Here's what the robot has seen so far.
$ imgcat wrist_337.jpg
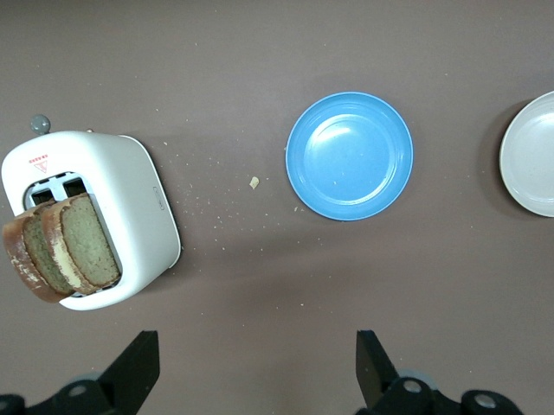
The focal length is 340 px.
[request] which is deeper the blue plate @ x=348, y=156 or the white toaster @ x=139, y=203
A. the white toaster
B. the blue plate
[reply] B. the blue plate
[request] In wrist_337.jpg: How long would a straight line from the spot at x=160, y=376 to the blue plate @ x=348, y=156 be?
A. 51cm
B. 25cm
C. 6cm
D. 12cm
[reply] A. 51cm
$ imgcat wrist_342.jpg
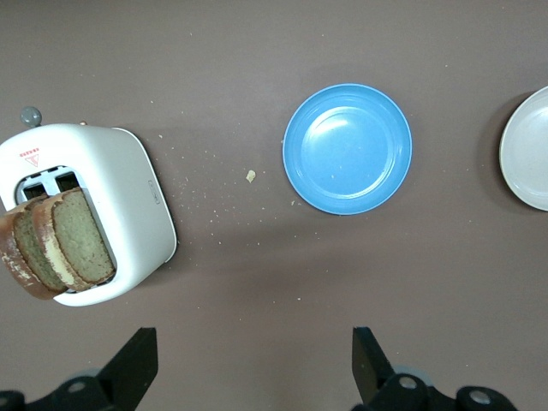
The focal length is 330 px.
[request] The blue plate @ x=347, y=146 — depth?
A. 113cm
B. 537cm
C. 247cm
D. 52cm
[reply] D. 52cm
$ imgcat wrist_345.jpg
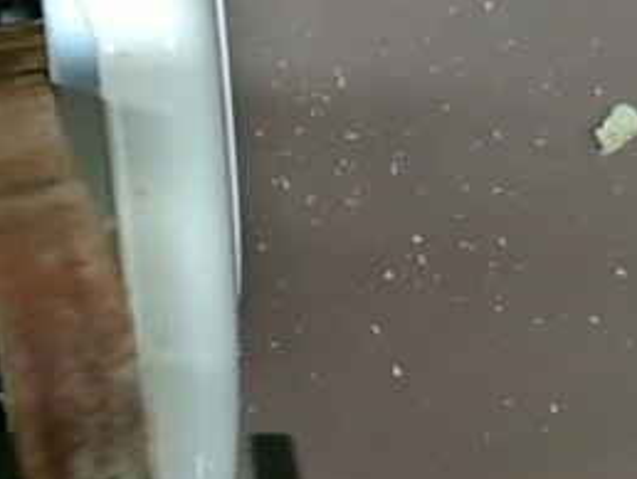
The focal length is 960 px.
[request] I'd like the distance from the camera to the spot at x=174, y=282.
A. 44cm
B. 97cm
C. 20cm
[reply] C. 20cm
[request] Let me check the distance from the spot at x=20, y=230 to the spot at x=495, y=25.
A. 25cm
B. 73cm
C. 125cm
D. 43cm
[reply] A. 25cm
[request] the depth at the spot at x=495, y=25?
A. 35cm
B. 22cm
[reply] A. 35cm
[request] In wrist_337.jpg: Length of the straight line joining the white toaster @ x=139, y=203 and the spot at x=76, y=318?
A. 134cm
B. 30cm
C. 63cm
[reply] B. 30cm
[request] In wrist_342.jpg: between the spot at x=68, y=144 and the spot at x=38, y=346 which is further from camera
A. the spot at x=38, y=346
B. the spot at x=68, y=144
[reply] A. the spot at x=38, y=346
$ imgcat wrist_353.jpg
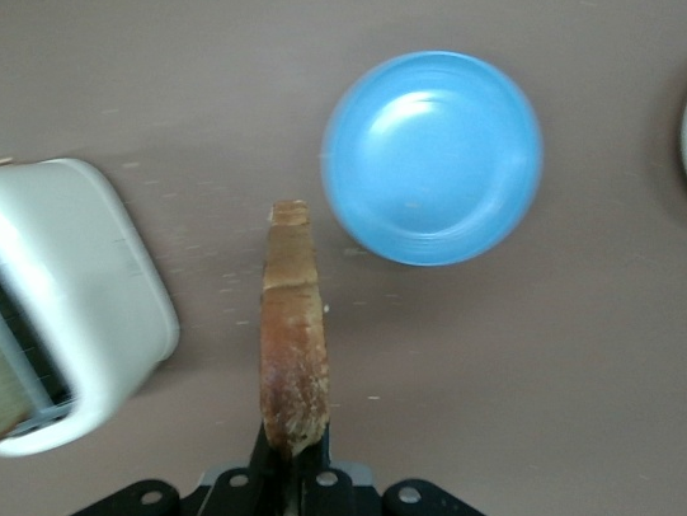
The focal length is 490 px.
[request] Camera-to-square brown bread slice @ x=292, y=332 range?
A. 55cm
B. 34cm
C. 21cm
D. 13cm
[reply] D. 13cm
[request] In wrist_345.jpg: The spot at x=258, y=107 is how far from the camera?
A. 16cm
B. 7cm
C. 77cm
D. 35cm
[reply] D. 35cm
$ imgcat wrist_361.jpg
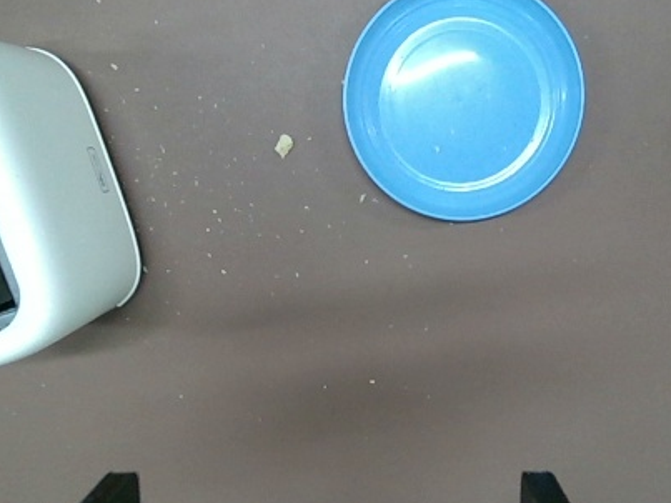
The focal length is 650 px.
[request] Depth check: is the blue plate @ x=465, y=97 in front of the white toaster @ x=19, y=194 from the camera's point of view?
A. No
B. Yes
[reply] A. No
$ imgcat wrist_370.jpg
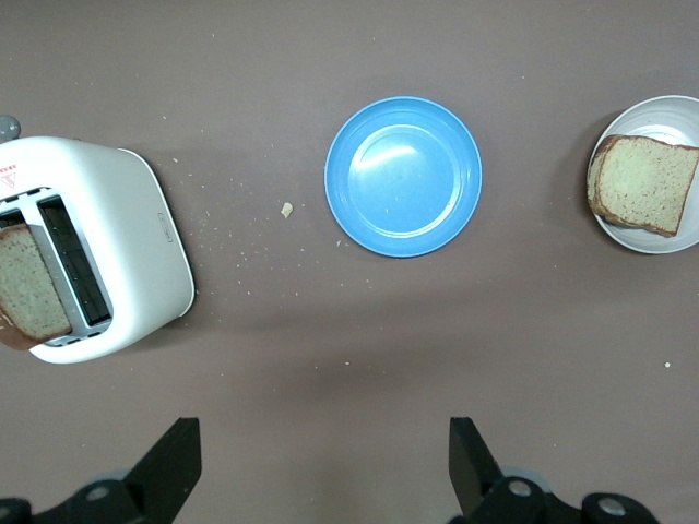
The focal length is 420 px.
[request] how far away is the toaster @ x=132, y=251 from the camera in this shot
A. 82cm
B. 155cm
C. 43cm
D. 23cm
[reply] C. 43cm
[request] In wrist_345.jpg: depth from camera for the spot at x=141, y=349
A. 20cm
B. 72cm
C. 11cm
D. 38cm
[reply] A. 20cm
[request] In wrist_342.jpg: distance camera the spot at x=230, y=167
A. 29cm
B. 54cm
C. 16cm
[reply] B. 54cm
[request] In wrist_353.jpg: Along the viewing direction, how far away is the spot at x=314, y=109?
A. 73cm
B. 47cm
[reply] B. 47cm
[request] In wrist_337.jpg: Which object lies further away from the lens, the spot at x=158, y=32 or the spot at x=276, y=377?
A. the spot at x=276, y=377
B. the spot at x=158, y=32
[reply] A. the spot at x=276, y=377
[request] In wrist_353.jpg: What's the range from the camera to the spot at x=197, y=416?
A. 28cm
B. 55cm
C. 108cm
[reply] B. 55cm
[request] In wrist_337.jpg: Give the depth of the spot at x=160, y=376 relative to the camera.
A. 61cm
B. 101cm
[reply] A. 61cm
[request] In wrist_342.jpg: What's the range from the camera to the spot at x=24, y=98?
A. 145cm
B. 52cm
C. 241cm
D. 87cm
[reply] B. 52cm
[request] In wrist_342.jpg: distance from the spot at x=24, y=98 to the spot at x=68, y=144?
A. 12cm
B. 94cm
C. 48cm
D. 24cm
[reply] D. 24cm
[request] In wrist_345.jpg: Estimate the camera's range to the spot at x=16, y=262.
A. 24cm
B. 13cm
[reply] B. 13cm
